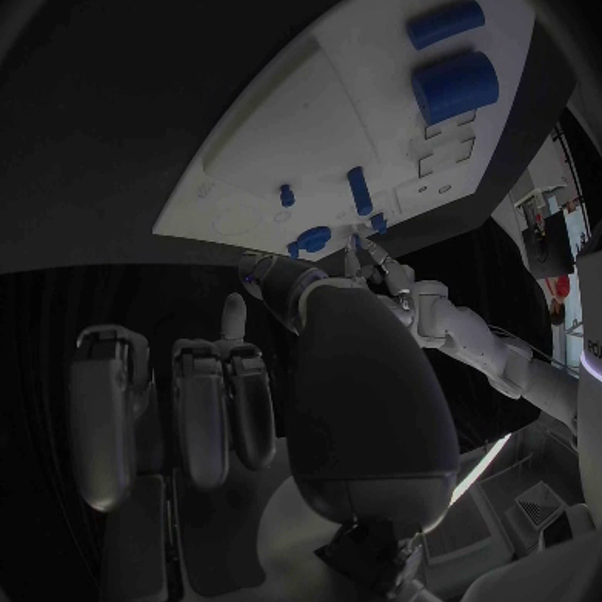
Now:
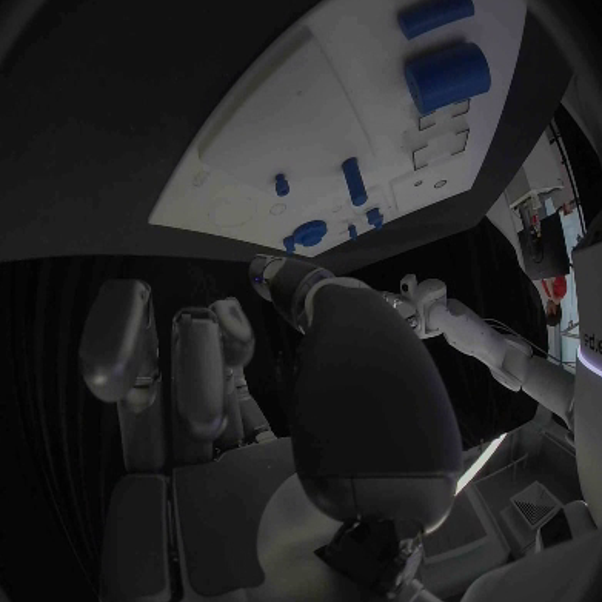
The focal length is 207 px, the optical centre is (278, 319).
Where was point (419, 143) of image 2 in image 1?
[425, 152]
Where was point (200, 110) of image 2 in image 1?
[204, 121]
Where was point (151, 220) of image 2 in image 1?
[155, 231]
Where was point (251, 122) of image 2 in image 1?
[256, 135]
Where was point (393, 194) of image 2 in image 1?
[397, 200]
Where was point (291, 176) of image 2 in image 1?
[296, 186]
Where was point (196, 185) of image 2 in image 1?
[200, 196]
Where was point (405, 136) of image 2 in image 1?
[411, 144]
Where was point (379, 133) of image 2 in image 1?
[384, 141]
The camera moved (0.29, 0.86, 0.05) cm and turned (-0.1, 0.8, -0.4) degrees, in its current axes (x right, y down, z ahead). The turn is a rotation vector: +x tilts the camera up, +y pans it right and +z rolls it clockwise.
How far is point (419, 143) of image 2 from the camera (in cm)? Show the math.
In image 1: (425, 152)
Lens distortion: too large to triangulate
Estimated depth ~ 14.9 cm
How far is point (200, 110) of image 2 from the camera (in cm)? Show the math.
In image 1: (204, 121)
Lens distortion: too large to triangulate
Estimated depth ~ 11.4 cm
